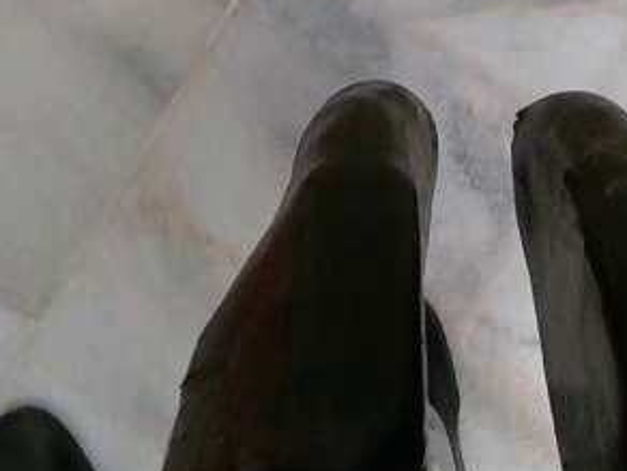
Operator: What distance separates point (1, 138) from the camera in inches? Answer in JSON.
Robot: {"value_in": 28.2}
Operator: Determine the distance from point (1, 138) to point (50, 338). Measure in inches. Answer in JSON.
Robot: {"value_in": 6.3}
Operator: What's the 3D distance point (280, 80) to point (46, 261) in inches? Answer in JSON.
Robot: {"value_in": 9.0}
Operator: Find the depth of point (484, 130). Measure in inches. Answer in JSON.
Robot: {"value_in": 25.4}
Operator: the camera and point (50, 338) less than 20 inches apart? Answer in JSON.
Robot: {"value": false}
Operator: Camera-to-point (46, 261) range in inches? Answer in JSON.
Robot: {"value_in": 28.1}
Operator: Camera-to-point (91, 345) range in inches? Answer in JSON.
Robot: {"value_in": 28.0}
Operator: Looking at this photo, what's the depth of point (280, 80) in inches? Answer in JSON.
Robot: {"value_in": 26.4}
